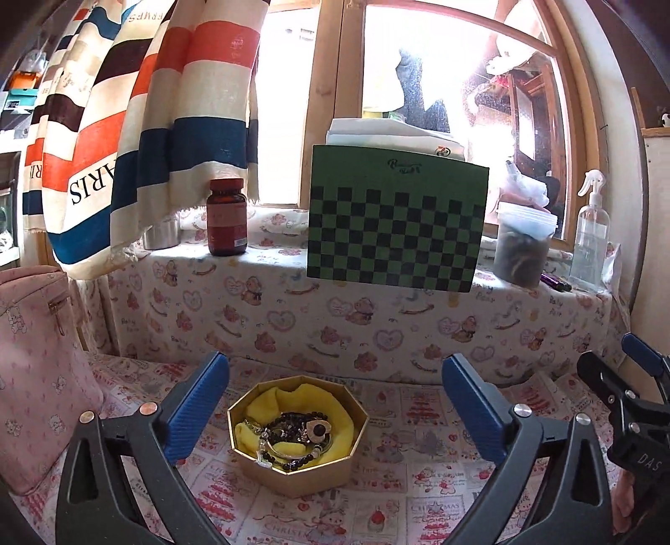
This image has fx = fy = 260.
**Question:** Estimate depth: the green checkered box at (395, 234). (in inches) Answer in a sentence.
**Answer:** Relative to the camera, the green checkered box at (395, 234) sits at a depth of 9.3 in.

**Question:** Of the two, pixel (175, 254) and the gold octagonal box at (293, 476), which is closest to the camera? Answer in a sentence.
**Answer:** Between pixel (175, 254) and the gold octagonal box at (293, 476), the one closer to the camera is the gold octagonal box at (293, 476).

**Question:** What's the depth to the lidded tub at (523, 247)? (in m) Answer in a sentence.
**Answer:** In camera coordinates, the lidded tub at (523, 247) has a depth of 0.268 m.

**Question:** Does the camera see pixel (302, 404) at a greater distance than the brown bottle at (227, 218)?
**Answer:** no

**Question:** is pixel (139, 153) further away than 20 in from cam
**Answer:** no

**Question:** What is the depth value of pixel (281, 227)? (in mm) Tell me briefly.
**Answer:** The camera sees pixel (281, 227) at a depth of 383 mm.

